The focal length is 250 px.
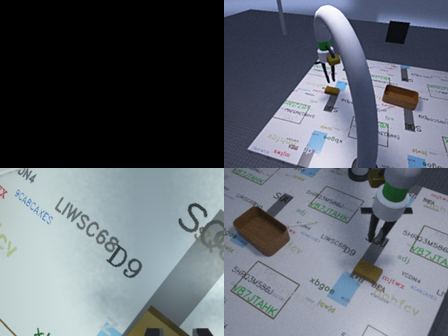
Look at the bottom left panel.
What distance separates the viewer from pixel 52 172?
0.282m

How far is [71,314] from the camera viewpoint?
0.897ft

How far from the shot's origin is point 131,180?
25.0cm

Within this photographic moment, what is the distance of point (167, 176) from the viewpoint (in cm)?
23.8

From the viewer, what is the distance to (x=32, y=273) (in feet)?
0.953

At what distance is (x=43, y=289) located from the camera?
0.936 ft
